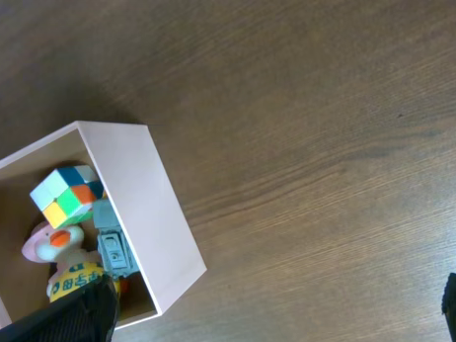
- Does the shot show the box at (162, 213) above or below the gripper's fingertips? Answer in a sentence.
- The box at (162, 213) appears above the gripper's fingertips in the shot.
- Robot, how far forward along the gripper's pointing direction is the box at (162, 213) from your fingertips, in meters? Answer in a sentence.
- The fingertips would come level with the box at (162, 213) after a forward move of 0.22 meters.
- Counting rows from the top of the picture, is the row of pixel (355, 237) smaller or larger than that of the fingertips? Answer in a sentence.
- The row number is smaller for pixel (355, 237).
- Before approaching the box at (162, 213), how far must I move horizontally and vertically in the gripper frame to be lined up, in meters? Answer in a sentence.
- To center the box at (162, 213) on the tool axis, the gripper moves 0.12 meters to the left and 0.10 meters down.
